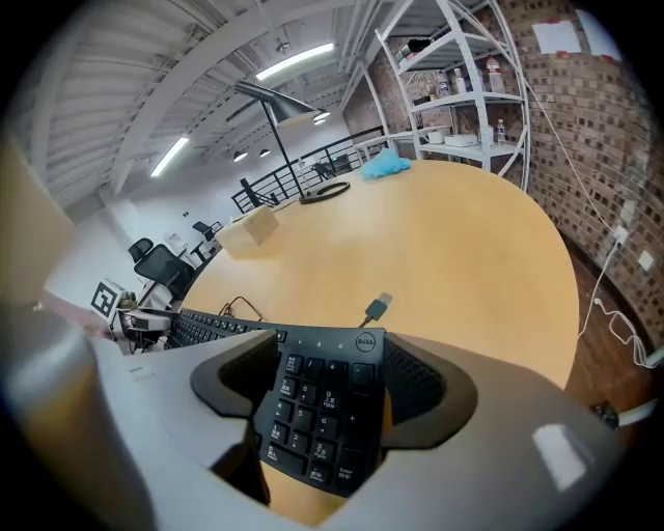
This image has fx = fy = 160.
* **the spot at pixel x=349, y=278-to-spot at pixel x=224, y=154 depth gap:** 4.10 meters.
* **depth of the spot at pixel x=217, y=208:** 4.33 meters.
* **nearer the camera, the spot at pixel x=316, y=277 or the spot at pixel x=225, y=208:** The spot at pixel x=316, y=277.
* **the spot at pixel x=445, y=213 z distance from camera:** 0.22 meters.
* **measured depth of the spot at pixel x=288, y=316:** 0.19 meters.
